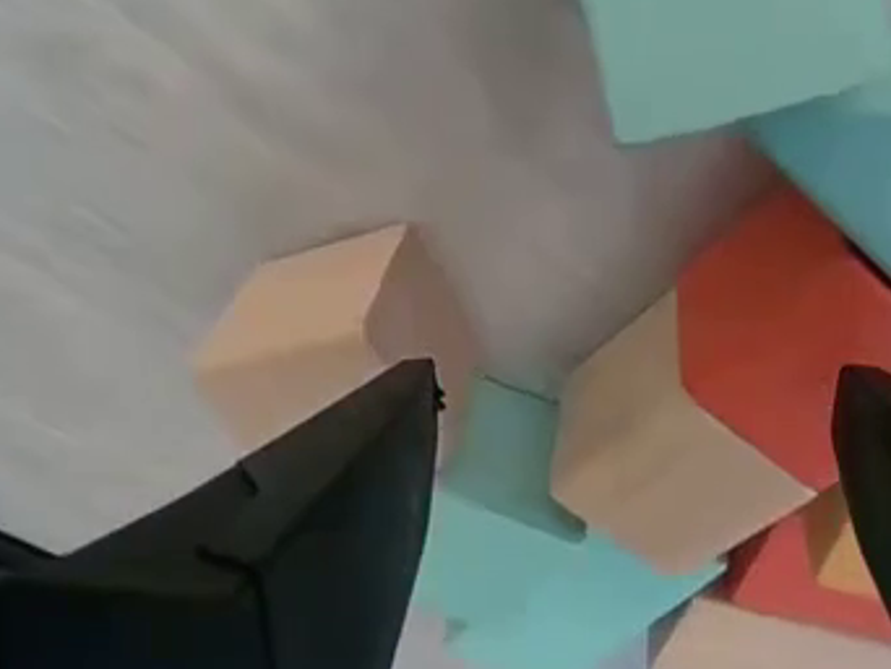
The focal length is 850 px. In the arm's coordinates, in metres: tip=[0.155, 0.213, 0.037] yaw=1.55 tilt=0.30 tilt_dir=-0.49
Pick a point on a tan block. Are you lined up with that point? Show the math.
Tan block: pixel (652, 454)
Going straight down, the gripper lands at: (661, 220)
Offset right in the picture ≈ 0.001 m
Offset up in the picture ≈ -0.020 m
Picture right, in the arm's axes = (cos(yaw), sin(yaw)) = (cos(1.55), sin(1.55)) = (0.021, 1.000)
Picture up, in the arm's axes = (-sin(yaw), cos(yaw)) = (-1.000, 0.021)
Move = offset right × picture right + offset up × picture up = 0.001 × (0.021, 1.000) + (-0.020) × (-1.000, 0.021) = (0.020, 0.001) m
Target = tip + move = (0.155, 0.213) + (0.020, 0.001) = (0.175, 0.214) m
Distance to move = √(0.020² + 0.001²) = 0.02002 m
Lined up (within 0.02 m)? 0.02002 ≥ 0.02, so no
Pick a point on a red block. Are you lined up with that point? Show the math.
Red block: pixel (803, 329)
Going straight down, the gripper lands at: (661, 220)
Offset right in the picture ≈ 0.020 m
Offset up in the picture ≈ 0.005 m (as if seen from straight overhead; perspective puts the point's pixel below the landing spot)
Picture right, in the arm's axes = (cos(yaw), sin(yaw)) = (cos(1.55), sin(1.55)) = (0.021, 1.000)
Picture up, in the arm's axes = (-sin(yaw), cos(yaw)) = (-1.000, 0.021)
Move = offset right × picture right + offset up × picture up = 0.020 × (0.021, 1.000) + 0.005 × (-1.000, 0.021) = (-0.005, 0.020) m
Target = tip + move = (0.155, 0.213) + (-0.005, 0.020) = (0.150, 0.233) m
Distance to move = √((-0.005)² + 0.020²) = 0.021 m
Lined up (within 0.02 m)? 0.021 ≥ 0.02, so no
